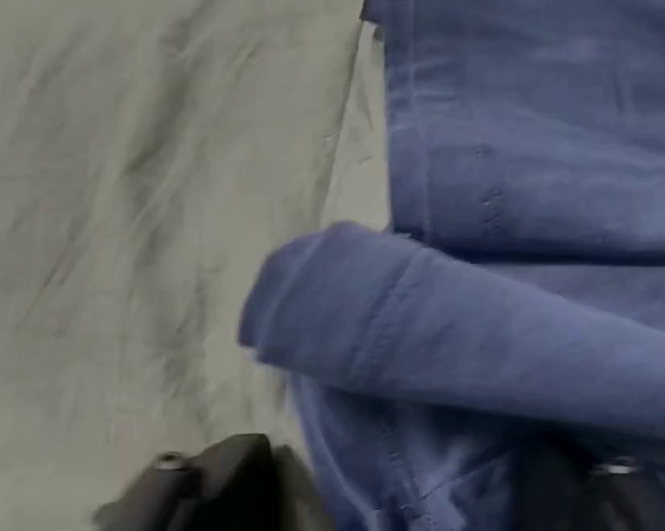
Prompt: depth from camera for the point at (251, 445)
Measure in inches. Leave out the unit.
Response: 5.1

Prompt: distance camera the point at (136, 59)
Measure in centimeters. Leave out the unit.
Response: 19.9

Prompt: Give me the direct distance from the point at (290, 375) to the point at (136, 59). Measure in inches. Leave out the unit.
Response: 6.8

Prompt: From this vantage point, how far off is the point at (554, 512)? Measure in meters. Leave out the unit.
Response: 0.096

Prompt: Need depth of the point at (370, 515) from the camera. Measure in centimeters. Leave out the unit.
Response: 12.1

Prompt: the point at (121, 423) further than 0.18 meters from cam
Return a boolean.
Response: false

